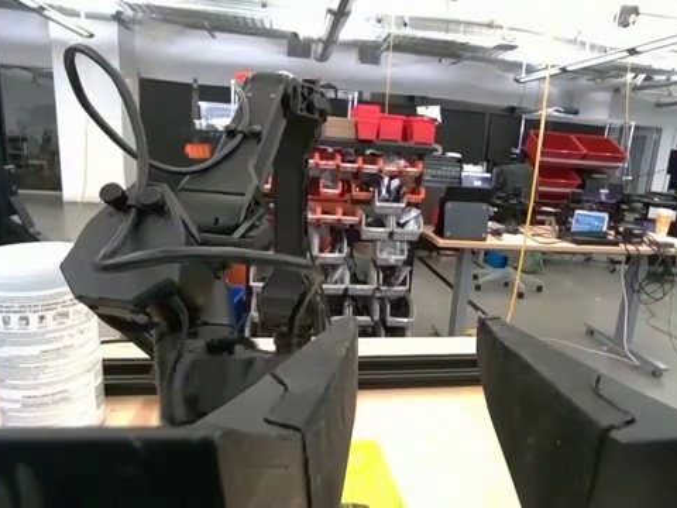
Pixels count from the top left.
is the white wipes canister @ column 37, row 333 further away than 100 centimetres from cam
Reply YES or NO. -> NO
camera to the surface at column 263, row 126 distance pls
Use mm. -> 430 millimetres
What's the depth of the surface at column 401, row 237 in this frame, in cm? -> 225 centimetres
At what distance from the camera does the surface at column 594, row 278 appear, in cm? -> 451 centimetres
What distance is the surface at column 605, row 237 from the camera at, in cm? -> 245 centimetres
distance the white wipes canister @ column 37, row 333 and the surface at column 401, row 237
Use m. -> 1.88 metres
